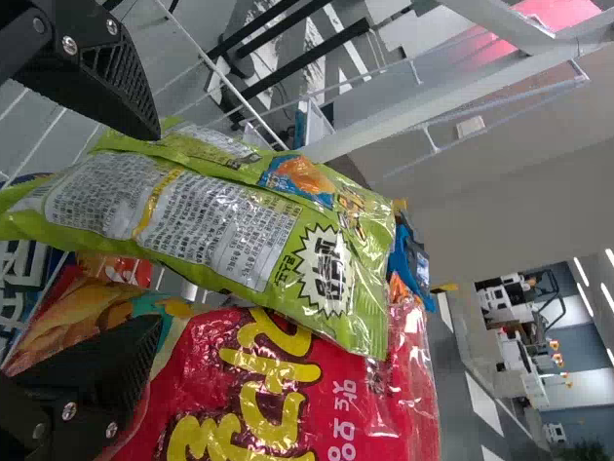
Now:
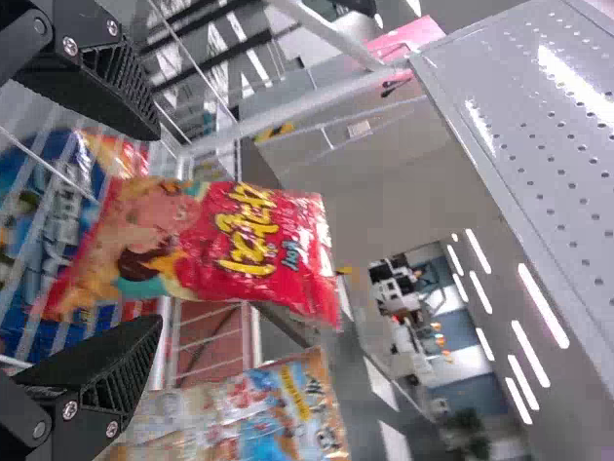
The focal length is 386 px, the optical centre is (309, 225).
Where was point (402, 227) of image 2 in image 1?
[522, 242]
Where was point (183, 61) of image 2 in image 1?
[279, 60]
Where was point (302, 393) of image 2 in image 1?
out of view
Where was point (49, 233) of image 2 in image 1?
out of view
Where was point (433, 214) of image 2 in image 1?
[564, 229]
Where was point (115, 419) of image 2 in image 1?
on the gripper
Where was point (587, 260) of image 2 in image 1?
out of view
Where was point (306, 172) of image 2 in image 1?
[405, 179]
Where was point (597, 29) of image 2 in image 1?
out of view
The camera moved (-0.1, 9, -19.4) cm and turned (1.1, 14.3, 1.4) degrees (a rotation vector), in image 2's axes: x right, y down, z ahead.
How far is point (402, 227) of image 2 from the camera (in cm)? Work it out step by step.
In image 1: (522, 242)
Lens distortion: small
Without the rotation = (522, 242) rotated by (-1.1, -14.3, -1.4) degrees = (410, 244)
Shift in y = 244 − 227 = 17 px
Pixels from centre = 244 − 225 = 19 px
Depth = (focal length × move down − pixels from centre × move ahead) ÷ shift = (386 × 9 − 19 × (-19.4)) ÷ 17 = (3474 − (-368.6)) ÷ 17 = 3842.6 ÷ 17 = 226.0 cm
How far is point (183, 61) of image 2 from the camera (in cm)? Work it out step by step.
In image 1: (279, 60)
Lens distortion: small
Without the rotation = (279, 60) rotated by (-1.1, -14.3, -1.4) degrees = (174, 62)
Shift in x = 174 − 183 = -9 px, too small to triangulate
Depth ≈ 314.5 cm
